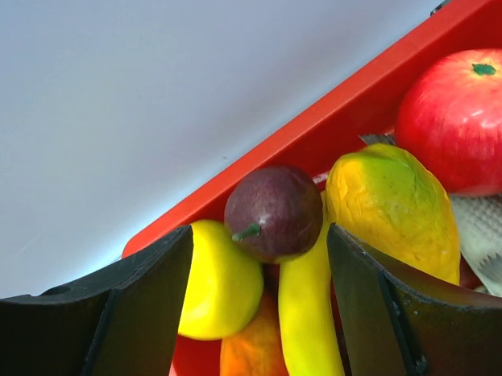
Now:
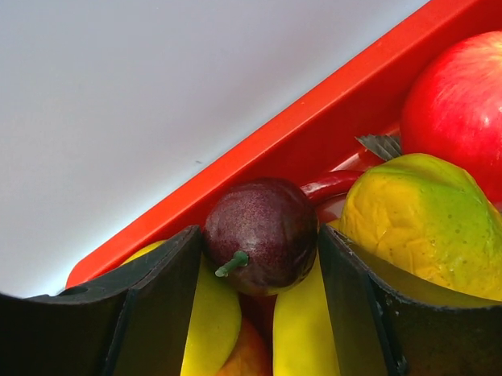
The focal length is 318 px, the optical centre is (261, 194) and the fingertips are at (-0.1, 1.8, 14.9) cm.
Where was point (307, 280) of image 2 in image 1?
[311, 253]
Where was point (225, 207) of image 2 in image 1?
[242, 189]
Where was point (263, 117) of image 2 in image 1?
[281, 118]
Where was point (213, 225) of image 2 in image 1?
[232, 204]
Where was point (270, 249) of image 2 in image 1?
[278, 222]
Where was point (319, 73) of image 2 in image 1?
[331, 80]
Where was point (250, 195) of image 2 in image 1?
[262, 179]
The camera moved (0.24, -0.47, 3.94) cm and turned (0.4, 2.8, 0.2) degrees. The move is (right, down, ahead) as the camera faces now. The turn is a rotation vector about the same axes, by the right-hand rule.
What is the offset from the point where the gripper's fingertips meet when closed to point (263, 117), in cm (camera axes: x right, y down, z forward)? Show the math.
In image 1: (281, 118)
Lens distortion: small
Without the rotation = (281, 118) rotated by (-0.4, -2.8, -0.2) degrees = (265, 120)
Disparity in y = 120 − 117 = 3 px, too small to triangulate
Depth ≈ 23.5 cm
Right of the camera = (x − centre x) × depth / focal length = (263 − 261) × 23.5 / 318 = 0.1 cm
Down from the camera = (y − centre y) × depth / focal length = (117 − 194) × 23.5 / 318 = -5.7 cm
From the fingertips = (right, down, depth) − fingertips = (0.1, -5.7, 23.5) − (-0.1, 1.8, 14.9) = (0.2, -7.5, 8.6) cm
Is that point where the fingertips would close? no
